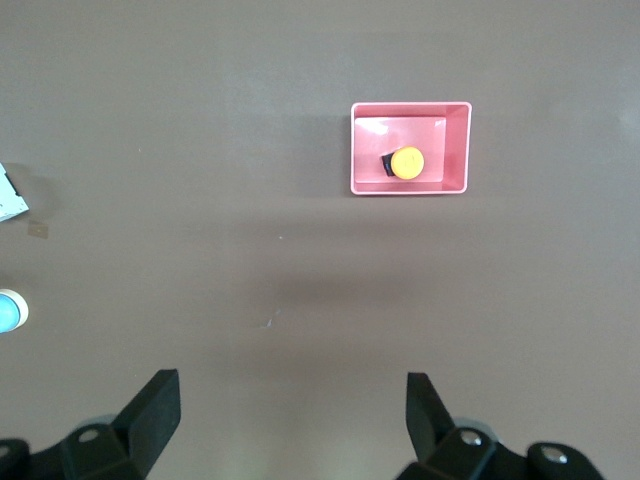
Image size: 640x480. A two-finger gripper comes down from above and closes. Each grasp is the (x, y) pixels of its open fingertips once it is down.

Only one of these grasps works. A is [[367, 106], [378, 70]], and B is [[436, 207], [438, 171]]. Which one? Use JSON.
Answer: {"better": "B", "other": "finger_hits_object"}

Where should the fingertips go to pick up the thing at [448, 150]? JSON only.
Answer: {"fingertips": [[405, 119], [406, 97]]}

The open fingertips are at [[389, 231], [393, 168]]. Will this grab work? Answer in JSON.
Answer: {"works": false, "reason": "finger_hits_object"}

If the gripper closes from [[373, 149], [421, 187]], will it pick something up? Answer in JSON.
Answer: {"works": true}

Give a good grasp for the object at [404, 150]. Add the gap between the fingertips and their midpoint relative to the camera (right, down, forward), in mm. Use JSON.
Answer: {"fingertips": [[401, 184], [404, 138]], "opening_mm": 57, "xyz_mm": [101, -101, 489]}

